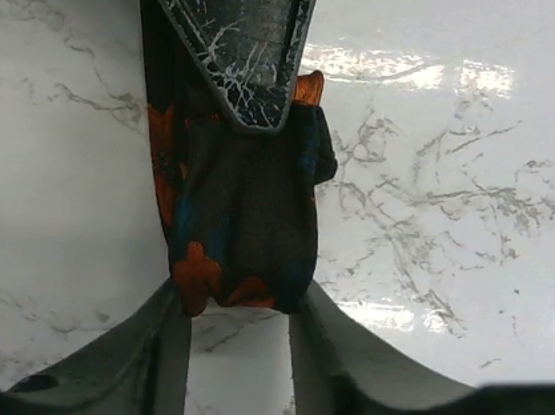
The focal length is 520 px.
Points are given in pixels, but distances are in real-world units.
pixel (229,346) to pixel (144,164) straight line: 6 centimeters
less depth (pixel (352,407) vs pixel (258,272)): Pixel (352,407)
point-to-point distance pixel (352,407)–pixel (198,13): 9 centimeters
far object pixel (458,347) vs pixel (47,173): Pixel (458,347)
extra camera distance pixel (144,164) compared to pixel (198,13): 3 centimeters
